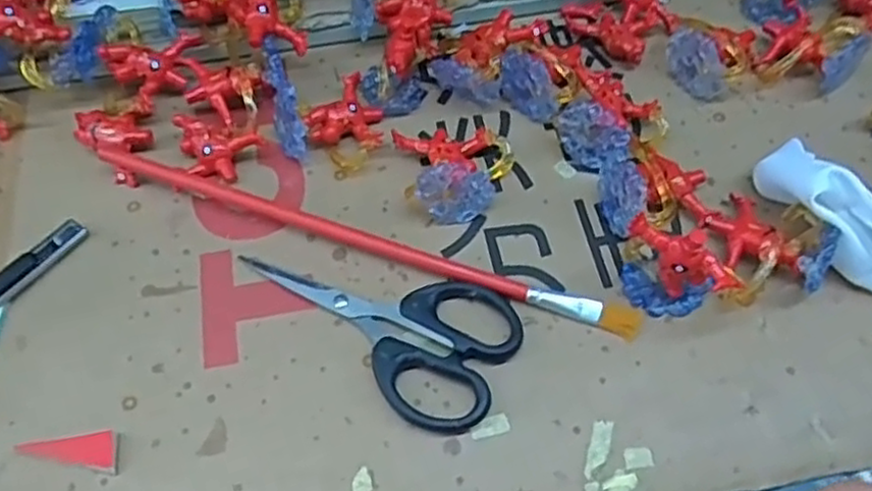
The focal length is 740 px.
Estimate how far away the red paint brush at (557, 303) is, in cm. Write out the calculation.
Edge pixels: (105, 149), (639, 327)
True size across the line of sight ≈ 26.0 cm
Size in pixels = √((639 - 105)² + (327 - 149)²) = 563 px
Distance from the camera = focal length × true size / size in pixels = 740 × 26.0 / 563 = 34.2 cm
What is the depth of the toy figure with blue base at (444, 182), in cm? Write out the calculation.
Edge pixels: (396, 146), (510, 146)
True size across the line of sight ≈ 5.5 cm
Size in pixels = 510 - 396 = 114 px
Distance from the camera = focal length × true size / size in pixels = 740 × 5.5 / 114 = 35.7 cm
